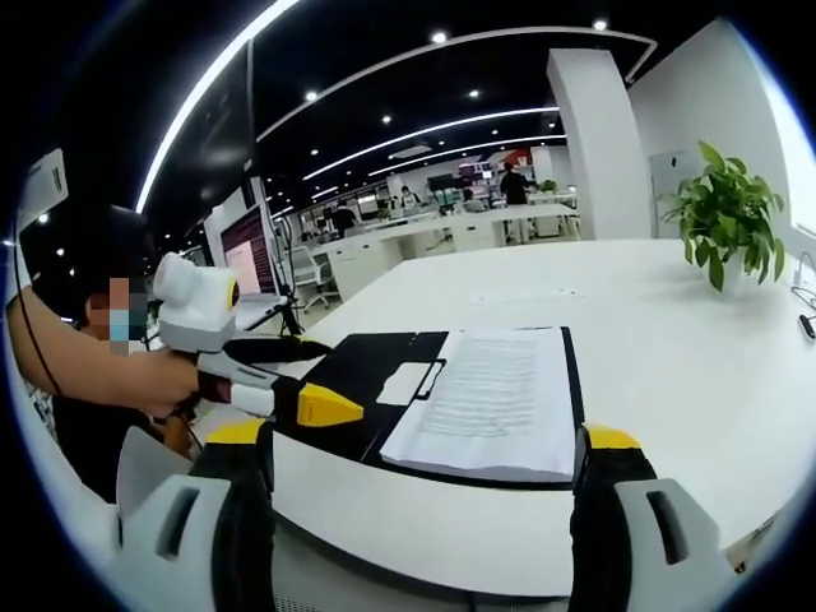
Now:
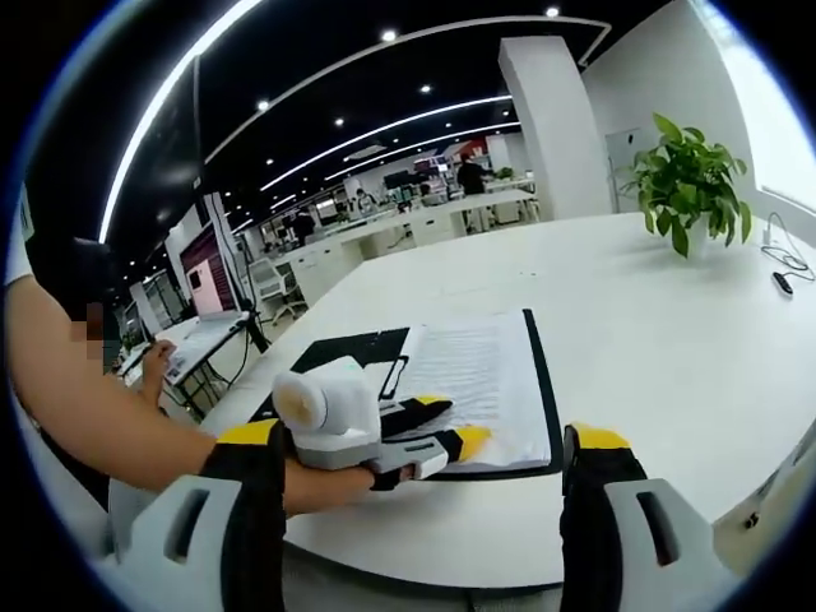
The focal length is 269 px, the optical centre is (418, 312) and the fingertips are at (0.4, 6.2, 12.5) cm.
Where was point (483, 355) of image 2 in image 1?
[520, 366]
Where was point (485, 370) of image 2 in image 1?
[521, 381]
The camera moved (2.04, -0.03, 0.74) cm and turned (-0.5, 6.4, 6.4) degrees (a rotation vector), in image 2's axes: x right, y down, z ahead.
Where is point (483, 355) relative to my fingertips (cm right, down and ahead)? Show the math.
In image 1: (520, 366)
Lens distortion: small
Corrected for the turn = (520, 366) rotated by (0.5, -6.4, -6.4) degrees = (492, 352)
Parallax in x = 492 − 483 = 9 px, too small to triangulate
Depth by eye ≈ 37.8 cm
Right of the camera ≈ 9.4 cm
Down from the camera ≈ 6.2 cm
From the fingertips = (right, down, depth) − fingertips = (9.4, 6.2, 37.8) − (0.4, 6.2, 12.5) = (9.0, 0.0, 25.3) cm
Would the fingertips close on that exact spot? no
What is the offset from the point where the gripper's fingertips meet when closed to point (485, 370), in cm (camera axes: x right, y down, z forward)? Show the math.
In image 1: (521, 381)
Lens distortion: small
Corrected for the turn = (521, 381) rotated by (0.5, -6.4, -6.4) degrees = (494, 366)
Parallax in x = 494 − 485 = 9 px, too small to triangulate
Depth by eye ≈ 34.8 cm
Right of the camera ≈ 8.9 cm
Down from the camera ≈ 7.8 cm
From the fingertips = (right, down, depth) − fingertips = (8.9, 7.8, 34.8) − (0.4, 6.2, 12.5) = (8.5, 1.6, 22.3) cm
Would the fingertips close on that exact spot? no
